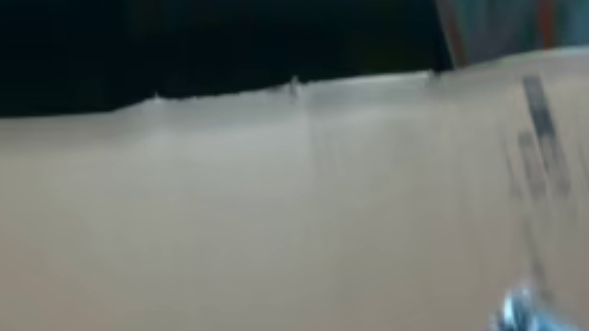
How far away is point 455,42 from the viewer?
9.819ft

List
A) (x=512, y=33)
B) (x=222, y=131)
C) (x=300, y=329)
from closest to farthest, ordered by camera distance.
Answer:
1. (x=300, y=329)
2. (x=222, y=131)
3. (x=512, y=33)

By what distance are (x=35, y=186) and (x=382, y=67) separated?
2388 millimetres

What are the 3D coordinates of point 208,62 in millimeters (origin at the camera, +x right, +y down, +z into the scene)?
(-335, -401, 2884)

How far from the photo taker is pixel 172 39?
2886mm

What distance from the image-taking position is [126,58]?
2827 millimetres

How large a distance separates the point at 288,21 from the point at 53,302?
94.73 inches

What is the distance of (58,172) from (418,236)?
0.37 meters

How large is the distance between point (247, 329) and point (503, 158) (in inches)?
12.50

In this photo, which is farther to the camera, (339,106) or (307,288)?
(339,106)

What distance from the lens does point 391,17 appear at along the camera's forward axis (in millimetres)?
3088

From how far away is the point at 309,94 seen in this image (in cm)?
81.7

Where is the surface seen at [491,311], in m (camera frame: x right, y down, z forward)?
(0.181, 0.135, 0.774)

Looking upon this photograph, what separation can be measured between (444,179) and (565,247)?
128mm

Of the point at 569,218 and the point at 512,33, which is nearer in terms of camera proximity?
the point at 569,218

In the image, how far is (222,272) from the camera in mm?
745

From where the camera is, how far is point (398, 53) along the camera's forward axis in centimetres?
304.2

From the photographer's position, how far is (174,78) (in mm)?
2838

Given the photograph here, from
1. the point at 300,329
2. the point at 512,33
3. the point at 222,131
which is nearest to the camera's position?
the point at 300,329

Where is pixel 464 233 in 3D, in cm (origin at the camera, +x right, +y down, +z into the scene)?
(16.2, 6.5, 79.3)

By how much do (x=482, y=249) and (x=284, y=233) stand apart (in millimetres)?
193

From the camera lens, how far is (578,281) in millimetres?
794

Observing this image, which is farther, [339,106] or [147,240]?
[339,106]
